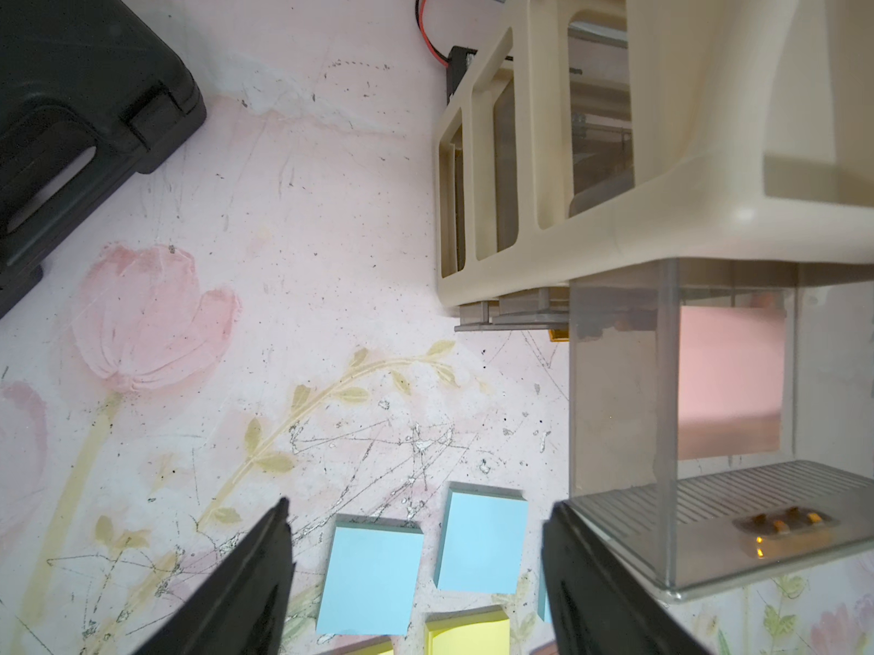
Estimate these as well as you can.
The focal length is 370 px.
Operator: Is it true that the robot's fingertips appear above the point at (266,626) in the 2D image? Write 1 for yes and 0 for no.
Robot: 1
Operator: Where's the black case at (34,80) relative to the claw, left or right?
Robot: left
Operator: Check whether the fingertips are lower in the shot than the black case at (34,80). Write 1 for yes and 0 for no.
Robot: 1
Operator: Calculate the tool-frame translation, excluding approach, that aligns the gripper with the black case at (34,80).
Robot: 22.6 centimetres left; 10.8 centimetres up
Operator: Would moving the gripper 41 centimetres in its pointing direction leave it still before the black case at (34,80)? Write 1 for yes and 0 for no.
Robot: 0
